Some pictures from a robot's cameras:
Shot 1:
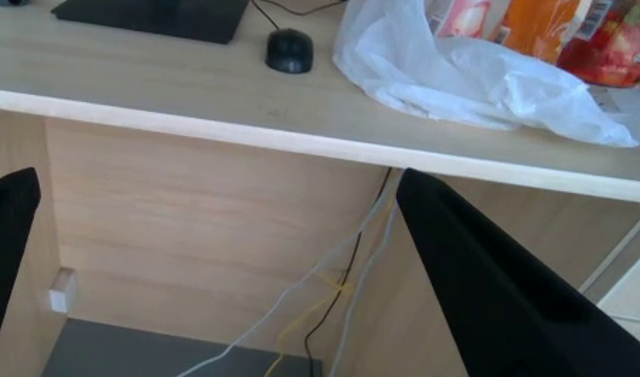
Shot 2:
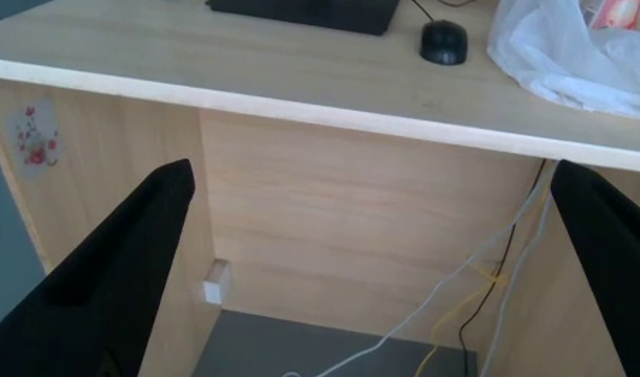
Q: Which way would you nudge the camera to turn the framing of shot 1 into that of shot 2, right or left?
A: Left.
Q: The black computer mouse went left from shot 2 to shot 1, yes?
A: Yes.
